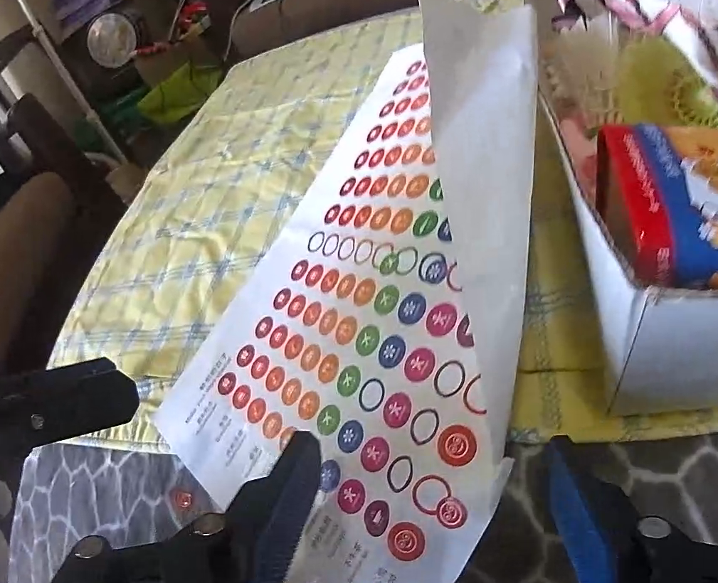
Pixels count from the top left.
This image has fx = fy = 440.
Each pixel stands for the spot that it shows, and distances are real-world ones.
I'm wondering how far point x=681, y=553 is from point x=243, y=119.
Approximately 42.7 centimetres.
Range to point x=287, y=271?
Approximately 22.0 centimetres.
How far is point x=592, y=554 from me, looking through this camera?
Approximately 6.3 centimetres.
